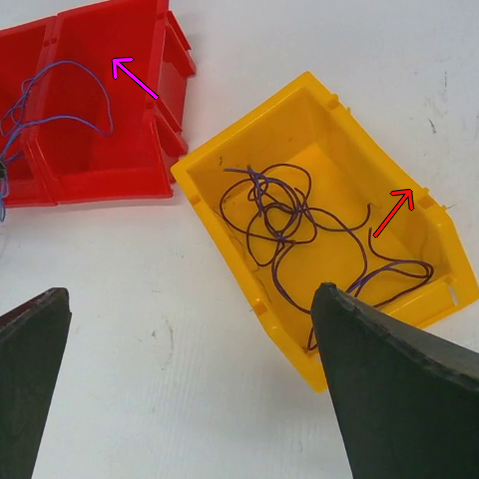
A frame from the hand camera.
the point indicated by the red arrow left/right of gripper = Right.
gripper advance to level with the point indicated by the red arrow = 0.102 m.
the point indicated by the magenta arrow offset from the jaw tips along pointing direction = 0.360 m.
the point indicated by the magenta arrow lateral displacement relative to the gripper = Left: 0.084 m.
